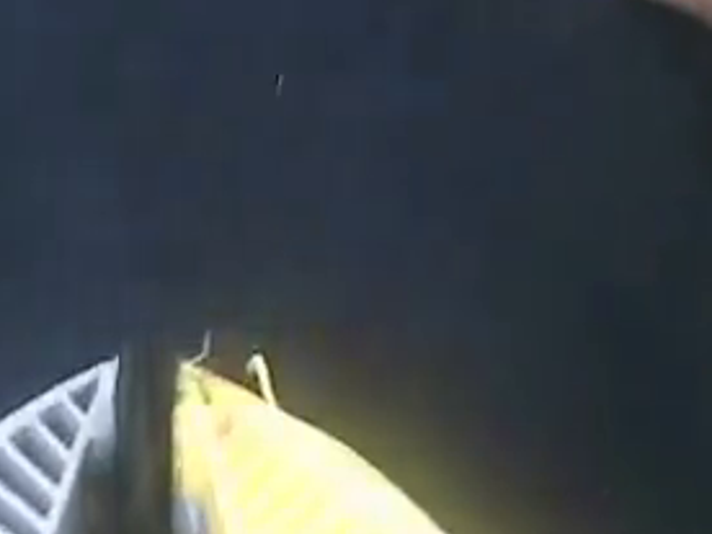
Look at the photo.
pixel (555, 377) z-depth: 17 cm
pixel (341, 207) z-depth: 17 cm
d(pixel (537, 161), pixel (341, 207)): 3 cm
depth reading for pixel (519, 233): 18 cm
depth at pixel (527, 429): 17 cm
lens-to-pixel (197, 321) distance: 16 cm
